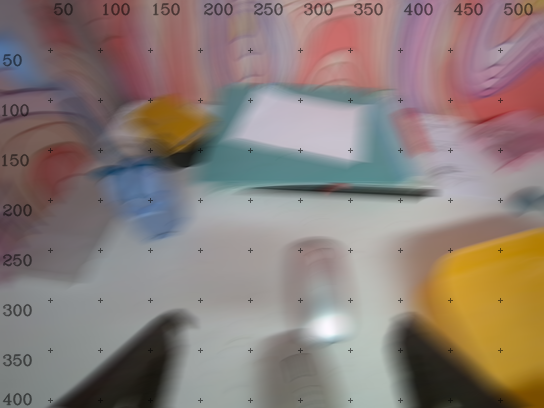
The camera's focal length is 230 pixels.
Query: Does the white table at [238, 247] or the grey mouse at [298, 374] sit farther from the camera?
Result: white table
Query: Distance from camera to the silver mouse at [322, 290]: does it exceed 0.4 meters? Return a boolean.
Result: false
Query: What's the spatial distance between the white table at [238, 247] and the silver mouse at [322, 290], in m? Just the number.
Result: 0.120
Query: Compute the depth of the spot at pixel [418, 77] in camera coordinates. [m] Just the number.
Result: 0.441
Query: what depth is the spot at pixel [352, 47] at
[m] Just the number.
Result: 0.413
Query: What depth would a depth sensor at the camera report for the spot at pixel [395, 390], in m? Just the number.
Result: 0.225
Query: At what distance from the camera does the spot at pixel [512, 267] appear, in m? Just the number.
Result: 0.292
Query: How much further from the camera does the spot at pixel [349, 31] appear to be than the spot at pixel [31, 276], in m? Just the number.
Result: 0.127
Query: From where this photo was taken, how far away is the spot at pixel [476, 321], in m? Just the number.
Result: 0.256
